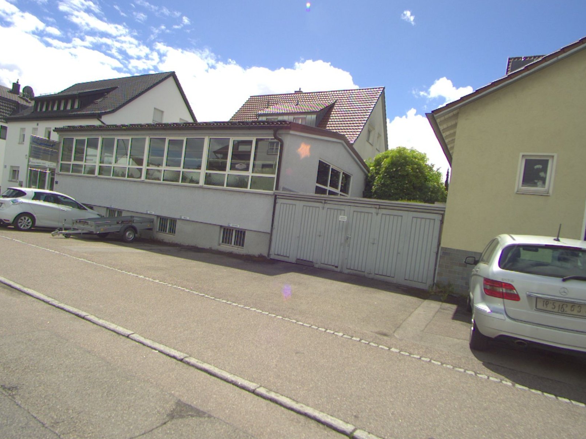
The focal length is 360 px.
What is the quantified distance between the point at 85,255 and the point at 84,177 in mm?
10578

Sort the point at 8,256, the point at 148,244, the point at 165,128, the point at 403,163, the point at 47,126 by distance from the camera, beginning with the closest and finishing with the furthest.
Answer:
the point at 8,256, the point at 148,244, the point at 165,128, the point at 403,163, the point at 47,126

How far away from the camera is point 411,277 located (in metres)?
9.67

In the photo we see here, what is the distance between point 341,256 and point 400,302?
313cm

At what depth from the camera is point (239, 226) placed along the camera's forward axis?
1286cm

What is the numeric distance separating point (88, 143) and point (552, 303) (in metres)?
21.9

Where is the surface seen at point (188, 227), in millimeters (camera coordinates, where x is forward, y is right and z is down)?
(14058, -4129, 315)

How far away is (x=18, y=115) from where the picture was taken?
33.4 metres

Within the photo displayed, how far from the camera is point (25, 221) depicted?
12637mm

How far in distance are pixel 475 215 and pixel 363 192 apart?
10.5 metres

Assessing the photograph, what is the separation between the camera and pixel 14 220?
12344 mm

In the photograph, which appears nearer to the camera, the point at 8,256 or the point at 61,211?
the point at 8,256

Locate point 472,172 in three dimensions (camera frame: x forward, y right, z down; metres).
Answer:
(9.02, 4.37, -1.11)

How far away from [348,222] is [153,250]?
20.9 feet

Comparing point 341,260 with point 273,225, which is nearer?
point 341,260

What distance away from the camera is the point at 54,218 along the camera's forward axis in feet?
44.4

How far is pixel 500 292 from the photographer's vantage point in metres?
4.53

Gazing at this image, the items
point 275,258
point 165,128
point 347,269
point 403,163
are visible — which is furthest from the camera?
point 403,163

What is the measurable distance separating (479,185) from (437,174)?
33.1 feet

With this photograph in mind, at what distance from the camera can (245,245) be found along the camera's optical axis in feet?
41.7

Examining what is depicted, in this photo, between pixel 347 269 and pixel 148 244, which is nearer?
pixel 347 269

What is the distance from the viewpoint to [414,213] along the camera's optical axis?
9.74 metres

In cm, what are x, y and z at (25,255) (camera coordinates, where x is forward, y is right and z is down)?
(815, -619, 79)
